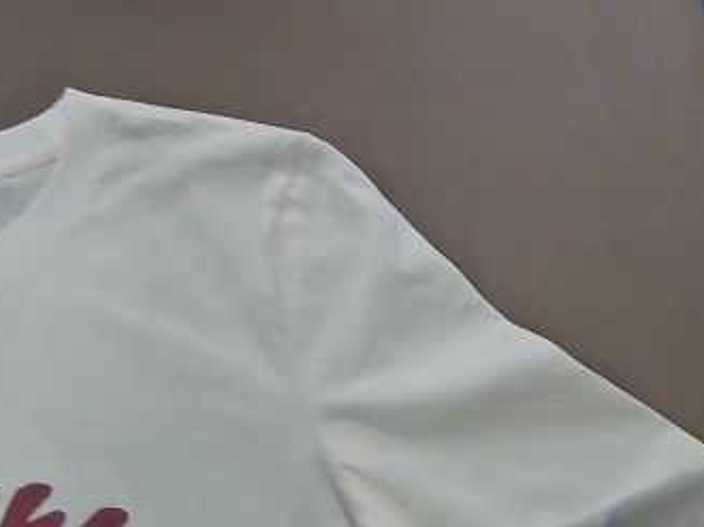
Not the pixel distance, the real one: how far is point (464, 178) from point (45, 306) (centimetres)? Format: JSON
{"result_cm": 22.2}
Not the pixel distance, the real one: how far is point (124, 148) from point (400, 397) (centimetres)? Format: JSON
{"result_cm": 19.6}
Not the pixel distance, the real one: how far is point (602, 498) from point (549, 442) (centimetres)? Format: JSON
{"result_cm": 3.1}
For this photo, is point (124, 148) or point (602, 498) closer to the camera? Format: JSON
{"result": "point (602, 498)"}
Point (45, 306) — depth (centimetres)? Format: JSON
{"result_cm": 49.2}
is point (156, 321) further away than 20 centimeters from cam
Format: JSON
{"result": true}
Say the depth of point (464, 178). Answer in centimetres. Format: JSON
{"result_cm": 51.0}
